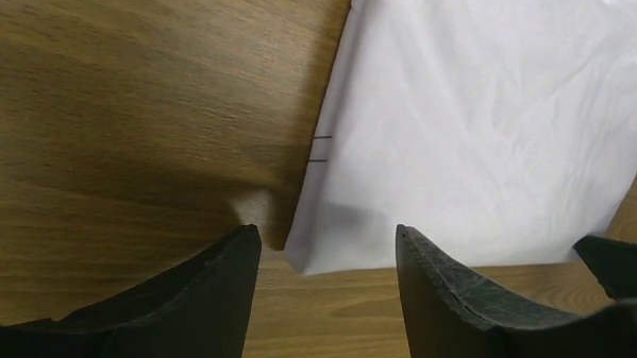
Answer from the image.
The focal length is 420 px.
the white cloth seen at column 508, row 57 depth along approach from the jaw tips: 0.090m.
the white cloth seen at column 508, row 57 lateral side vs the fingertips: Right.
